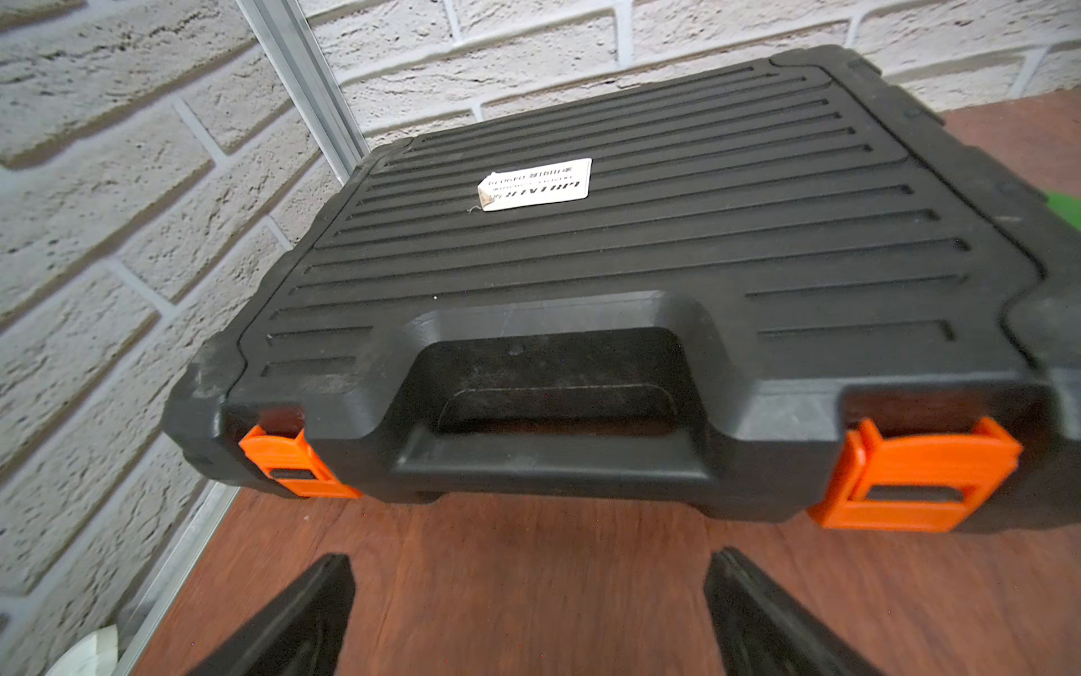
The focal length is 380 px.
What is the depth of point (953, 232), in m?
0.129
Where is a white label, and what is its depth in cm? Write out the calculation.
Location: (536, 183)
Endpoints: (478, 195), (590, 177)
Size in pixels = √((590 - 478)² + (195 - 177)²) = 113 px
Physical size ≈ 6.4 cm
Distance = focal length × physical size / size in pixels = 380 × 6.4 / 113 = 21.5 cm
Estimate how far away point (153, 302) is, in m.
0.254
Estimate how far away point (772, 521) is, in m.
0.135
